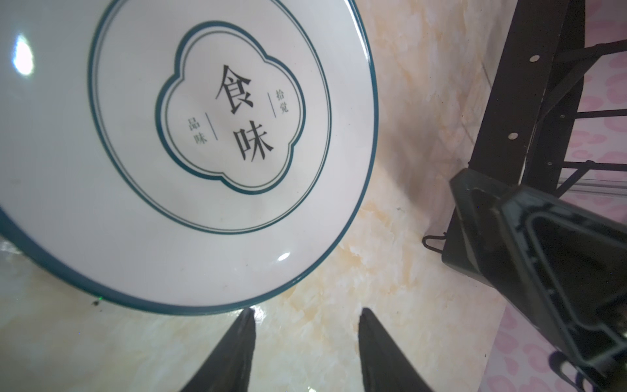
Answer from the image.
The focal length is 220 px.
Question: Estimate how much forward motion is left before the fingertips draw even with the plate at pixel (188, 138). A rough figure will do.
Answer: 2 in

Question: Would lining up on the plate mean heading right? True or false?
Answer: False

Question: In the hand cam, gripper up or down to aim squarely at the plate?
Answer: Up

